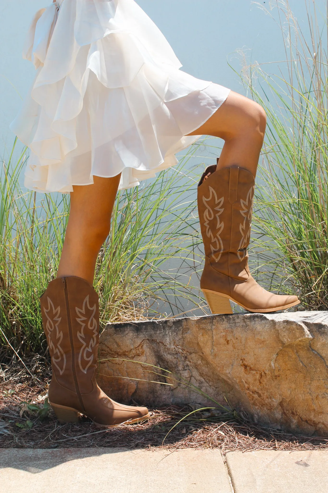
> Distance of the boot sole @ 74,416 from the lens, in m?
1.733 metres
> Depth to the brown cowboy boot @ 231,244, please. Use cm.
166.7 centimetres
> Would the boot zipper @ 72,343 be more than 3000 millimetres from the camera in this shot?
no
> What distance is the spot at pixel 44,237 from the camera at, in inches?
84.3 inches
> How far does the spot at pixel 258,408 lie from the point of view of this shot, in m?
1.752 metres
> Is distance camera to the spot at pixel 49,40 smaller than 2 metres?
yes
